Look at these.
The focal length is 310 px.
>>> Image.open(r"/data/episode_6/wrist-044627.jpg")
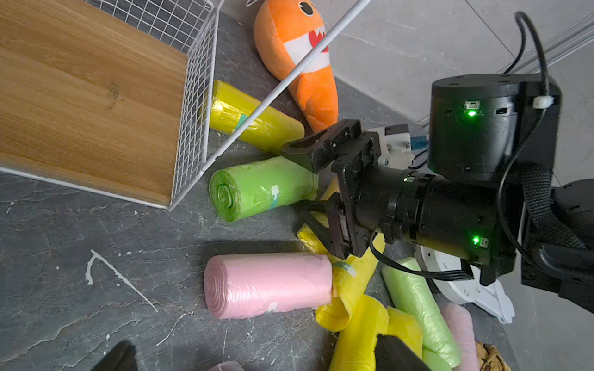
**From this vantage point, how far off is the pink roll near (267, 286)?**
Roughly 27.3 cm.

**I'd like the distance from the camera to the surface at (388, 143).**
Estimated at 33.1 cm.

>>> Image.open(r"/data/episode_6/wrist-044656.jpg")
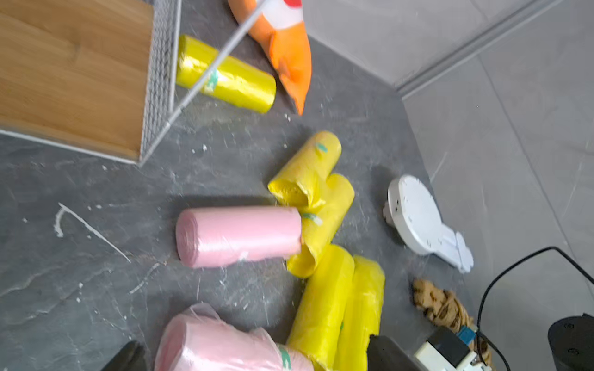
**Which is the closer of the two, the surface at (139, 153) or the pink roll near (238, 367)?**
The nearer one is the pink roll near (238, 367).

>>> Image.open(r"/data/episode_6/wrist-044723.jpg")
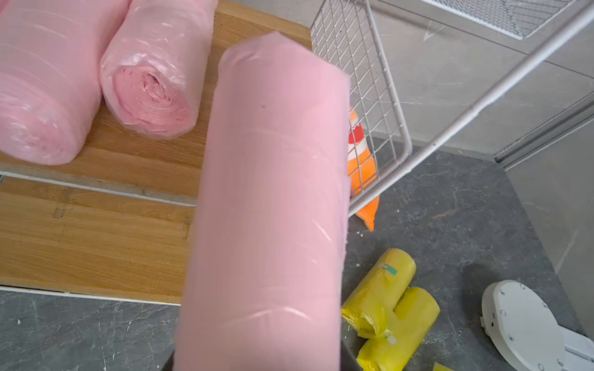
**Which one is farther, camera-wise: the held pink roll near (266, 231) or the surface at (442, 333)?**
The surface at (442, 333) sits farther back.

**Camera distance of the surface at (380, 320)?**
Depth: 42.3 cm.

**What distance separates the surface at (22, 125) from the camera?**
That's 12.0 cm.

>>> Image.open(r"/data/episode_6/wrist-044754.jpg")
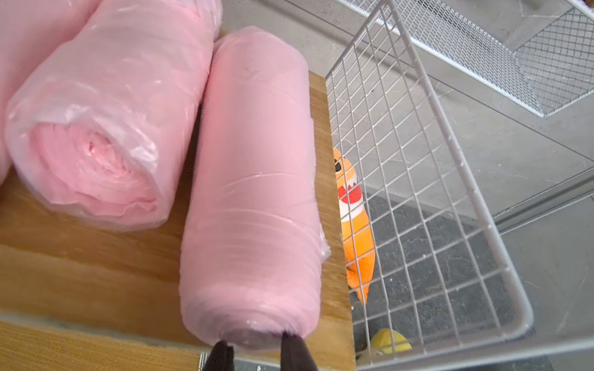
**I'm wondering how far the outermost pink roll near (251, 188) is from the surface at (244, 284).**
I'd say 2.9 cm.

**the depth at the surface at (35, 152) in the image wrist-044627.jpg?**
It's about 21.5 cm away.

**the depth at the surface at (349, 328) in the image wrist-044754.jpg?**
About 14.1 cm.

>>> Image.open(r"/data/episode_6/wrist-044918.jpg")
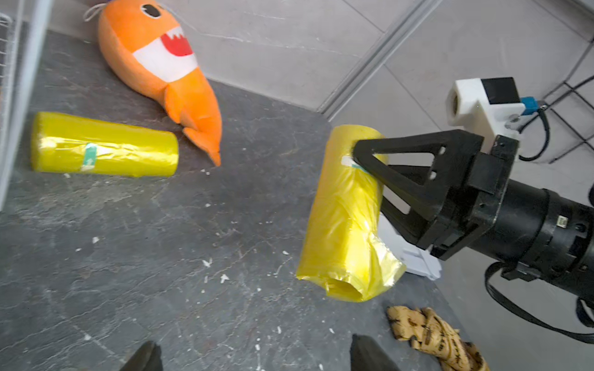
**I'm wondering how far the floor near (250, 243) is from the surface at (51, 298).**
Around 21.6 cm.

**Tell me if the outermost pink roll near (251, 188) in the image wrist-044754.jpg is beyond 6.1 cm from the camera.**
yes

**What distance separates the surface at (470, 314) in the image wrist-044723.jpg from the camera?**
Roughly 56.2 cm.

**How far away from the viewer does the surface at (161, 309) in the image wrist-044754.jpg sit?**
Estimated at 10.6 cm.

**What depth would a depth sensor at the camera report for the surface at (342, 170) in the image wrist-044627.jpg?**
The camera is 27.2 cm from the surface at (342, 170) in the image wrist-044627.jpg.

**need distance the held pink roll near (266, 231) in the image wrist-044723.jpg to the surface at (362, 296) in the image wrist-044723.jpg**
Roughly 39.9 cm in a straight line.

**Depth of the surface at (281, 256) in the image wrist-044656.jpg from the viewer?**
It's about 33.9 cm away.

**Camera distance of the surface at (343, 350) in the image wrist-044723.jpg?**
8.6 cm, roughly.

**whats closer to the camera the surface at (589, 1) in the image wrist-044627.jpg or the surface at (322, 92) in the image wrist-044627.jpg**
The surface at (322, 92) in the image wrist-044627.jpg is nearer the lens.

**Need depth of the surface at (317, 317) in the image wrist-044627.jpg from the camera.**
Roughly 35.0 cm from the viewpoint.

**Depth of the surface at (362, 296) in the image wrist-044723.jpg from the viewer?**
Roughly 43.7 cm from the viewpoint.

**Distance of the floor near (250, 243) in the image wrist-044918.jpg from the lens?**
That's 38.7 cm.

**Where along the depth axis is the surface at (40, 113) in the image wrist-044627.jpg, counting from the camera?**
Close to 22.7 cm.

